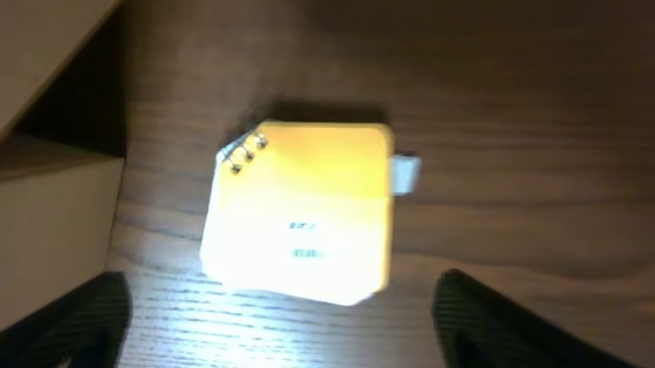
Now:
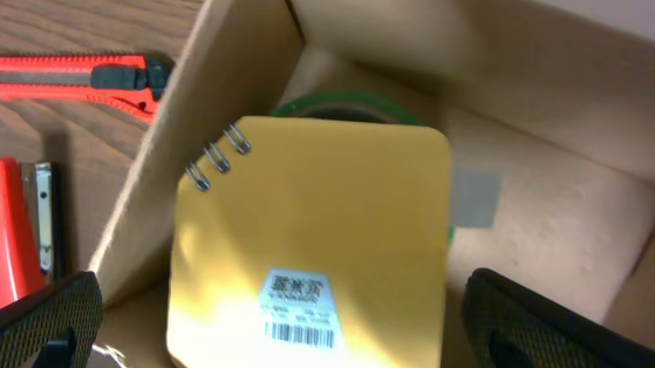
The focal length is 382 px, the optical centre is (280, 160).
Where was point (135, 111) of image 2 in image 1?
out of view
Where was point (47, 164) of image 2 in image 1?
out of view
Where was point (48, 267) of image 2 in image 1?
out of view
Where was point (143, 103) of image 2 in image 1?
out of view
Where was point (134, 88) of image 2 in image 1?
out of view
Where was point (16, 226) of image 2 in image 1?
out of view
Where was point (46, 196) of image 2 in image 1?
out of view
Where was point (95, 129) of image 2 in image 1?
out of view
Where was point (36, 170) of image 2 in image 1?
out of view
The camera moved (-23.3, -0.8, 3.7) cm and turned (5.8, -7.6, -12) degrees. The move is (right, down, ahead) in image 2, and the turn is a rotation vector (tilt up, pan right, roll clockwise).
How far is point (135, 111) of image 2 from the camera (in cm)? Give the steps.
Match in image 1: out of view, so can't triangulate
Estimated depth ≈ 21.7 cm
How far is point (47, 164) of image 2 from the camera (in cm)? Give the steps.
Match in image 1: out of view, so can't triangulate
Estimated depth ≈ 23.3 cm
